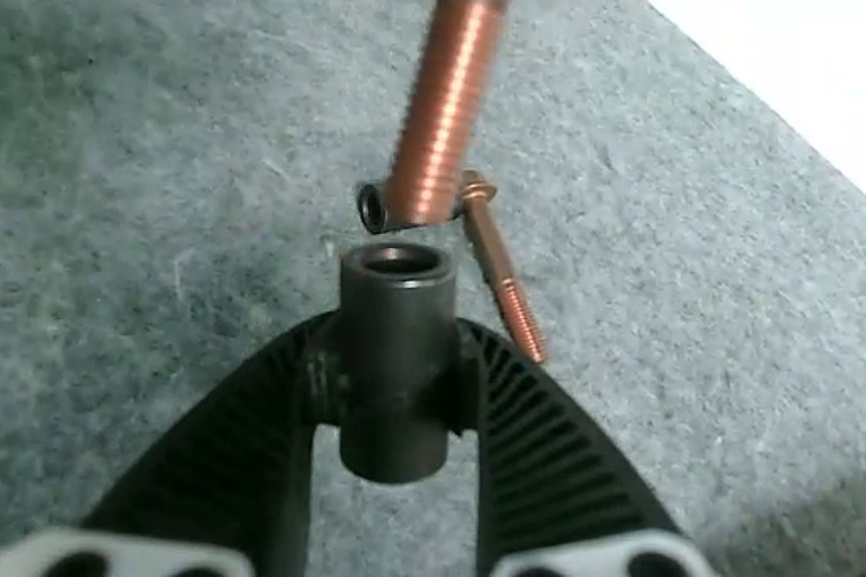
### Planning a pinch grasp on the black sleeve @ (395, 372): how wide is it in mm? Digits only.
25

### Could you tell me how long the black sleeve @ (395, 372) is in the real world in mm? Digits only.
39

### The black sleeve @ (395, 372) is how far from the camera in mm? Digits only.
111

